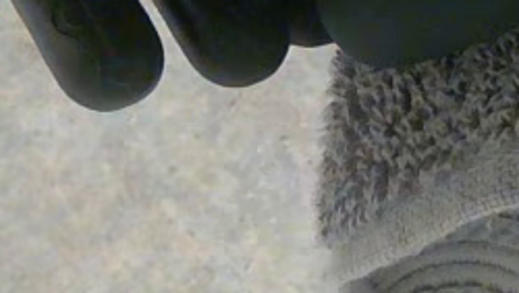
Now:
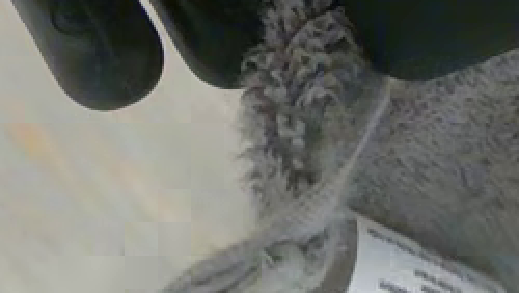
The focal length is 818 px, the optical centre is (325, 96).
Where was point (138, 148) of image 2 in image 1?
out of view
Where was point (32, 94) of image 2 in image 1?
out of view
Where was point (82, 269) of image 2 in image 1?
out of view
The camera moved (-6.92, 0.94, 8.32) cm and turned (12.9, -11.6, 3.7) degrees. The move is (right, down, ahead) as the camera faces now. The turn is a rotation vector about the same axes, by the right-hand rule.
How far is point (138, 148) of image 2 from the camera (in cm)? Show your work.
Same point in image 1: out of view, so can't triangulate
Estimated depth: about 61.1 cm
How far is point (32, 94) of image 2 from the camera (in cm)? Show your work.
Same point in image 1: out of view, so can't triangulate
Estimated depth: about 62.3 cm
